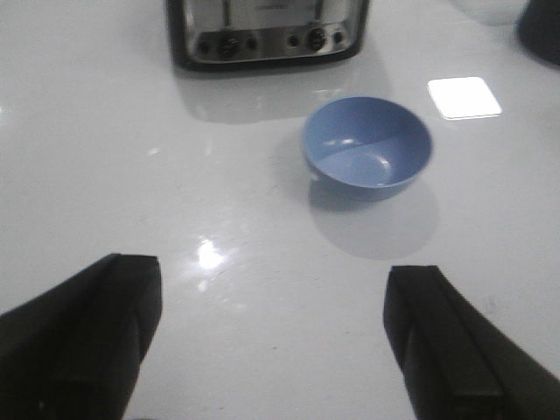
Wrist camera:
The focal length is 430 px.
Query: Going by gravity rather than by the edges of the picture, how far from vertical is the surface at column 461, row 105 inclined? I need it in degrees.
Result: 89
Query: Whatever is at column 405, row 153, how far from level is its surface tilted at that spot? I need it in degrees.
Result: 59
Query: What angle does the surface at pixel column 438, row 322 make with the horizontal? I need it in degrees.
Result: 31
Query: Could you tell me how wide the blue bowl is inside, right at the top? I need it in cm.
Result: 13.0
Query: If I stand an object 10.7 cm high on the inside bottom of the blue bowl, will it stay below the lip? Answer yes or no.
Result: No.
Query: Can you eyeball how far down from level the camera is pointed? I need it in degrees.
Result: 53
